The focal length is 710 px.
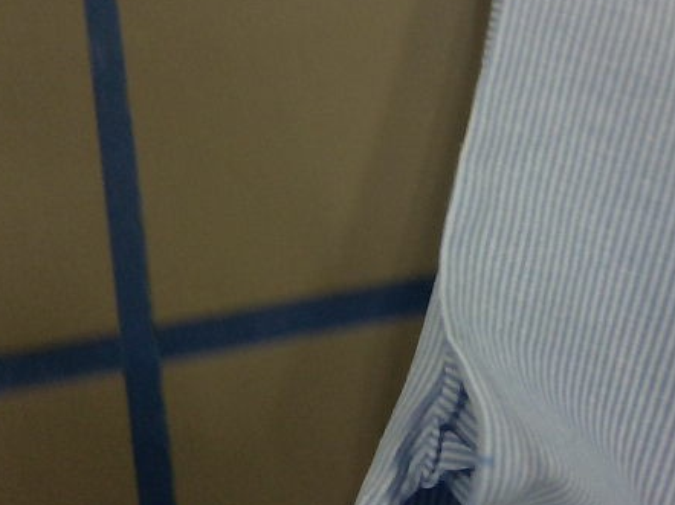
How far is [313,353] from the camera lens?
19.9 centimetres

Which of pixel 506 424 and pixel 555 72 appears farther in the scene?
pixel 555 72

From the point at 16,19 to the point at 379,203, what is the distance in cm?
12.0

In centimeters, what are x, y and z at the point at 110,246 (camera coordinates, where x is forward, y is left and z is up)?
(20.1, 6.3, 0.2)

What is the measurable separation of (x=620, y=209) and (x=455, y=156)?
49 millimetres

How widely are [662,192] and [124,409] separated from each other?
16.1 centimetres

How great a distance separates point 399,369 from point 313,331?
1.03 inches

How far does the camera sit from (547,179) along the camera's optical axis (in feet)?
0.65

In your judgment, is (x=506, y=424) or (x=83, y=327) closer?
(x=506, y=424)

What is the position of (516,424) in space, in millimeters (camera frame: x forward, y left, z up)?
(178, -45, -43)

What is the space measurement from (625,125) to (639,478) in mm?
98

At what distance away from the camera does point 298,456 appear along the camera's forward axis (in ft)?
0.64

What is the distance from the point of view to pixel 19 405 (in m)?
0.20

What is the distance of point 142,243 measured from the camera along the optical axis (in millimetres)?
201

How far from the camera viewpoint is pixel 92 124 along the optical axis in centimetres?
20.6

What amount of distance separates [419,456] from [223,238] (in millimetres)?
79

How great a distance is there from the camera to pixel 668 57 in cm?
20.2

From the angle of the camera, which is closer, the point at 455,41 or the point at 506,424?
the point at 506,424

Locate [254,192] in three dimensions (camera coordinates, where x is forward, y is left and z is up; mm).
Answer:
(204, 24, 17)

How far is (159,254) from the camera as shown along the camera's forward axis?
0.20 m

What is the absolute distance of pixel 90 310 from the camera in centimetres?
19.8
